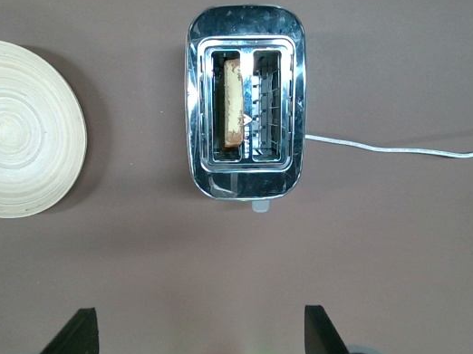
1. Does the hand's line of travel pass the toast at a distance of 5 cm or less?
no
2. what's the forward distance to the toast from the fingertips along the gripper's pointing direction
29.3 cm
